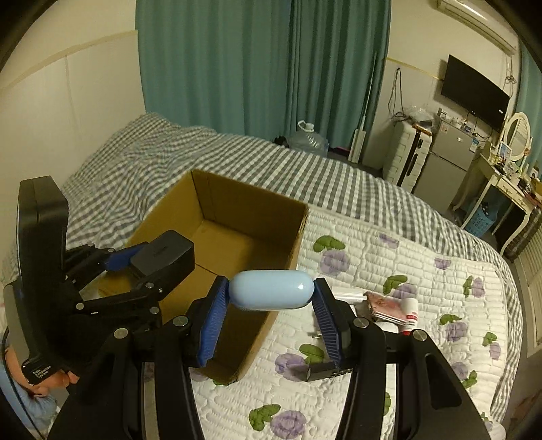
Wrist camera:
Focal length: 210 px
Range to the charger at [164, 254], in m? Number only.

0.175

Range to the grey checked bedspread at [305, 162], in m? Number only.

0.479

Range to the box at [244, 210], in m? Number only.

0.307

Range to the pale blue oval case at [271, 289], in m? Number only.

0.102

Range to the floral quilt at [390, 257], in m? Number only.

0.307

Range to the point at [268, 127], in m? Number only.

1.820

